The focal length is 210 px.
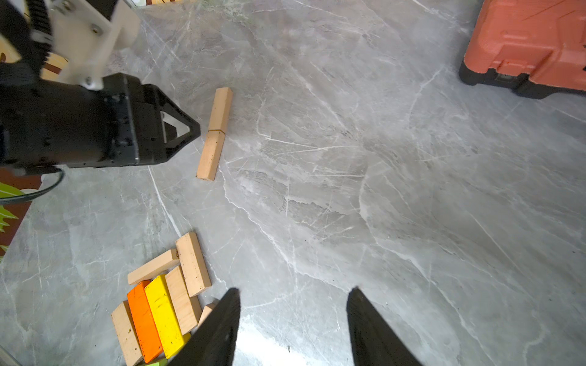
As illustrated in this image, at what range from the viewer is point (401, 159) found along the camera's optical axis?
0.255 metres

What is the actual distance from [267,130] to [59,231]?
17.08 inches

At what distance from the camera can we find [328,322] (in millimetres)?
228

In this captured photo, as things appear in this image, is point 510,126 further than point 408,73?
No

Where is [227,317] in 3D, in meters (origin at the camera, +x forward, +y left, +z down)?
(0.078, 0.024, 0.048)

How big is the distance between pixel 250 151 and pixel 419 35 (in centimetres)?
29.2

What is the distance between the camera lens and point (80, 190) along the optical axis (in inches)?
15.70

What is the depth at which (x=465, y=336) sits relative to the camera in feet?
0.641

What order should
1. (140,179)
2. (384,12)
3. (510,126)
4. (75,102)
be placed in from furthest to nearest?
(140,179), (384,12), (510,126), (75,102)

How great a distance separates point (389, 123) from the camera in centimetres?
27.1

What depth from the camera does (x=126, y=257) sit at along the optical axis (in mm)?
326

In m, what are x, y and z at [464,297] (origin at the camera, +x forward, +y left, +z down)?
(0.203, -0.172, 0.106)

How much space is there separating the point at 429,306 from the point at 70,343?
49.8 cm

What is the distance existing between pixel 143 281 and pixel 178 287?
0.209ft

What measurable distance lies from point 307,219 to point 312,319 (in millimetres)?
106

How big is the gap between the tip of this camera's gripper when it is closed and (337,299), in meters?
0.163

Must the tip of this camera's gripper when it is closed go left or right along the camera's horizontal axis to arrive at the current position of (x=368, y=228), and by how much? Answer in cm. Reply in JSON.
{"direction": "right", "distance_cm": 9.0}

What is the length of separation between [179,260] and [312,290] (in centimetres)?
18.7

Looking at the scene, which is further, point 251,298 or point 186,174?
point 186,174

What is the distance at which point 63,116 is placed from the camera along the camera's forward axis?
138 millimetres

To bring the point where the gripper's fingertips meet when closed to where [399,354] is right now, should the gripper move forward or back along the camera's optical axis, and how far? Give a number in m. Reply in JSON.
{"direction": "back", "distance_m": 0.035}

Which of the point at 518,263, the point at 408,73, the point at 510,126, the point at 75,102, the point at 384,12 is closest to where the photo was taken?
the point at 75,102

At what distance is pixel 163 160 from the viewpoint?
190 millimetres

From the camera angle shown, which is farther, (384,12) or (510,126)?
(384,12)

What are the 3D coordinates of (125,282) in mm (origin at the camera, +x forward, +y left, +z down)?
(314, 254, 143)

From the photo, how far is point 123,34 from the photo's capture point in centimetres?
18.4

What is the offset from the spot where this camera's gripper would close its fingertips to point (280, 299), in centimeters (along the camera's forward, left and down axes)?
(15.3, 1.4, 8.1)
